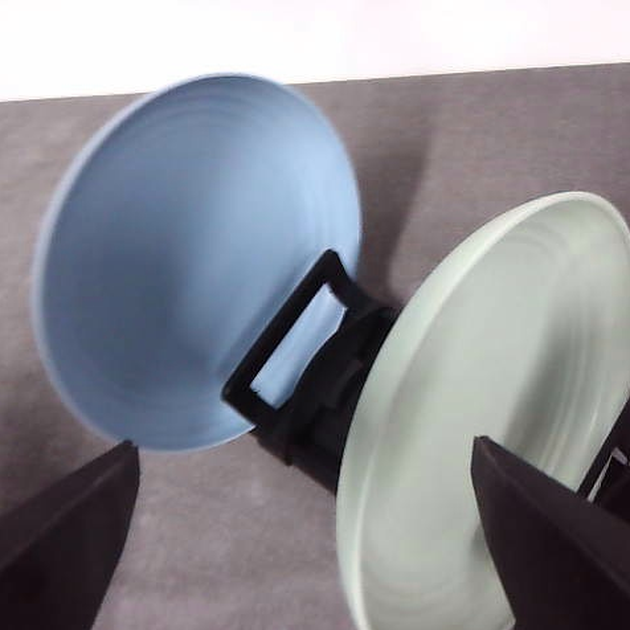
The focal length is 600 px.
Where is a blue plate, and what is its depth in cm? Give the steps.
Position in the image: (189, 217)
Opposite edges: (80, 419), (294, 93)
Span in the image = √((294 - 80)² + (419 - 93)²) = 390 px
Physical span ≈ 19.4 cm
Distance from the camera = focal length · physical span / span in the image = 600 · 19.4 / 390 = 29.8 cm
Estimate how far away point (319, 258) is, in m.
0.339
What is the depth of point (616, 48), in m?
0.438
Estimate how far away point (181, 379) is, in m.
0.338
